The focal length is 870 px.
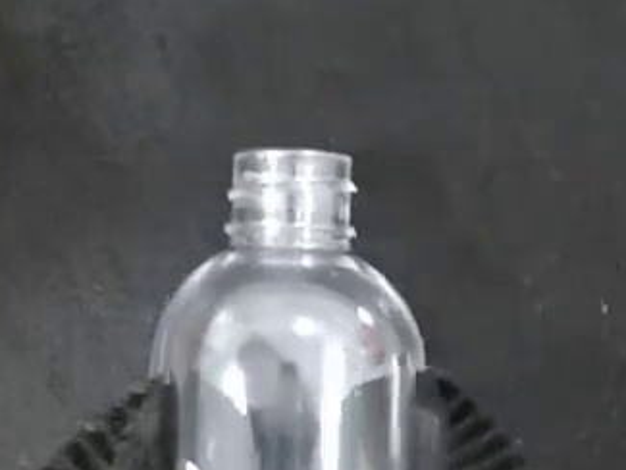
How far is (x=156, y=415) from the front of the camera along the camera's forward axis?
0.117 meters

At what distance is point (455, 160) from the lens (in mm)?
146

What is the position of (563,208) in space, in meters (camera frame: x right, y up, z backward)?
(0.041, 0.004, -0.147)

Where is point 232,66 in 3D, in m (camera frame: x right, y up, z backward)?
(-0.013, 0.028, -0.145)

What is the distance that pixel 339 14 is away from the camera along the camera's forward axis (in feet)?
0.474

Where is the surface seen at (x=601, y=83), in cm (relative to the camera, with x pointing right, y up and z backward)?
(4.5, 2.4, -14.5)

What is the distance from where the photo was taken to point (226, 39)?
14.5 centimetres

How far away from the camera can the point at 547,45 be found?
0.145 metres

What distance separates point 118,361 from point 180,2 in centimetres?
6.1

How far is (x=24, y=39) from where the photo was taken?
0.476ft

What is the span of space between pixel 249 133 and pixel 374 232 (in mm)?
27

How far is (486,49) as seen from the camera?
14.5 cm

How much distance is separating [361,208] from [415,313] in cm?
2.0

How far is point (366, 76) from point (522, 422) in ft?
0.209

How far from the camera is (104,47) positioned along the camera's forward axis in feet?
0.476

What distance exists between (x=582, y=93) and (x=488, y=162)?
0.018 meters

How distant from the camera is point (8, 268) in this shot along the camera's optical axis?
14.9 centimetres

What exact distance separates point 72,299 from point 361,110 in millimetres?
59
